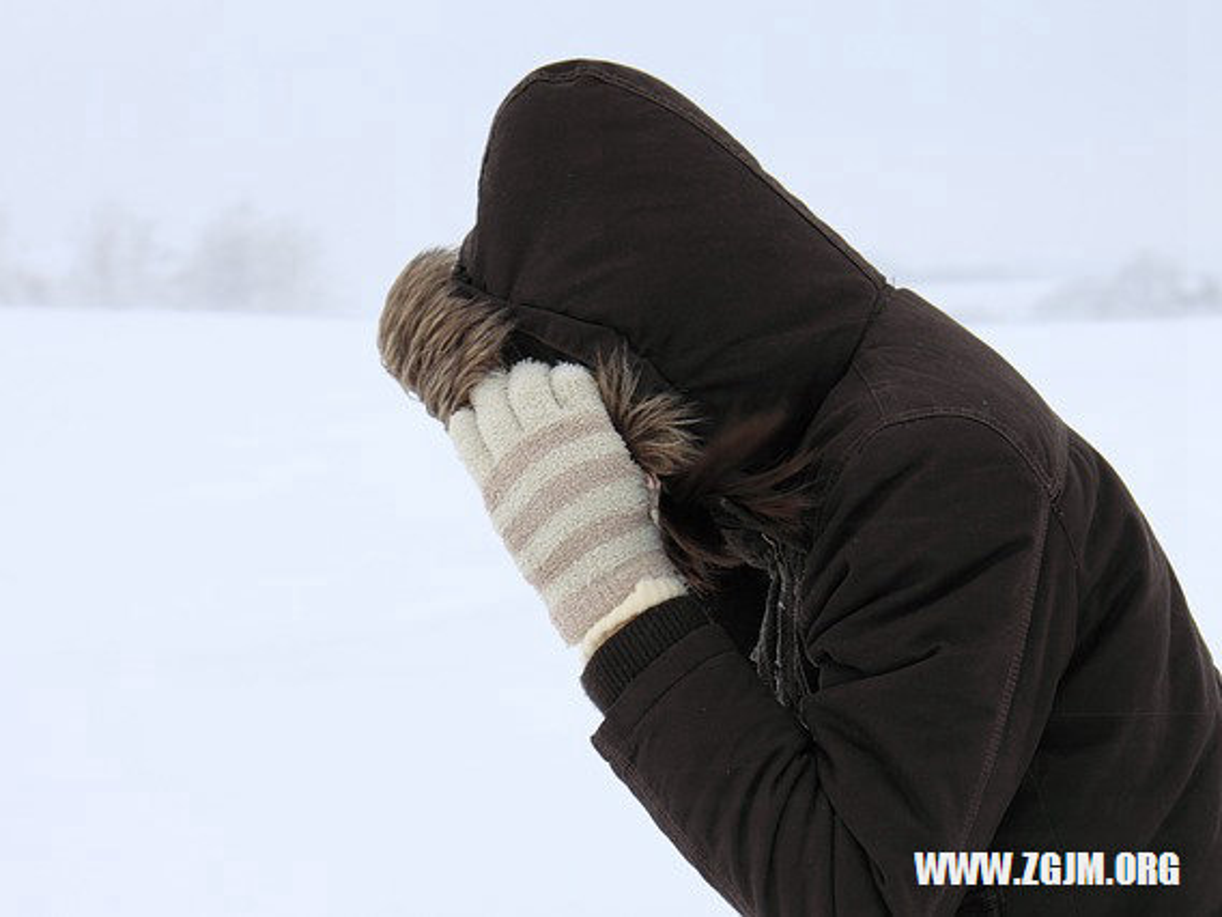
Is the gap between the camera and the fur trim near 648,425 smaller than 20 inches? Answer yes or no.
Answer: no
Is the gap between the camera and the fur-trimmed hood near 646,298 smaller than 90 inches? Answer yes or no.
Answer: yes
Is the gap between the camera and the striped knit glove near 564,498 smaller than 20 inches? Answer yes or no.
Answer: no
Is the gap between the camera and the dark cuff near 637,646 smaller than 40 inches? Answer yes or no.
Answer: no
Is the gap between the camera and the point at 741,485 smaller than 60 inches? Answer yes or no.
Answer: yes
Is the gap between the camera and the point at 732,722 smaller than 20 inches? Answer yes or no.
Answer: no
